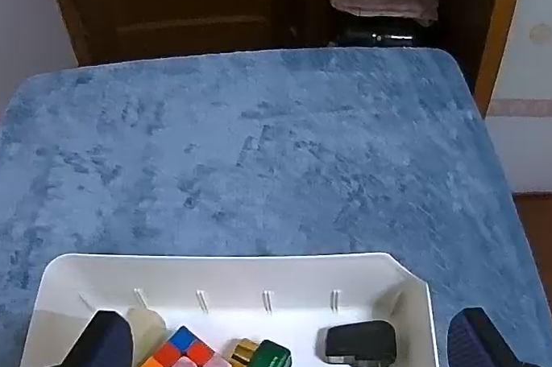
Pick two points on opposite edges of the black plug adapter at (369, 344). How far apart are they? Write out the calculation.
Physical size ≈ 6.0 cm
Endpoints: (322, 348), (396, 342)
Size in pixels = √((396 − 322)² + (348 − 342)²) = 74 px
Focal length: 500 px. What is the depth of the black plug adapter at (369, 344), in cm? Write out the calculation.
Distance from the camera = focal length × physical size / size in pixels = 500 × 6.0 / 74 = 40.5 cm
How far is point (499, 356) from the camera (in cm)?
9.6
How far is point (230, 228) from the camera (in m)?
0.490
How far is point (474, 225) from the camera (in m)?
0.477
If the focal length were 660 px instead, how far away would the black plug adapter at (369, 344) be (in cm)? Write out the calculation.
Distance from the camera = focal length × physical size / size in pixels = 660 × 6.0 / 74 = 53.5 cm
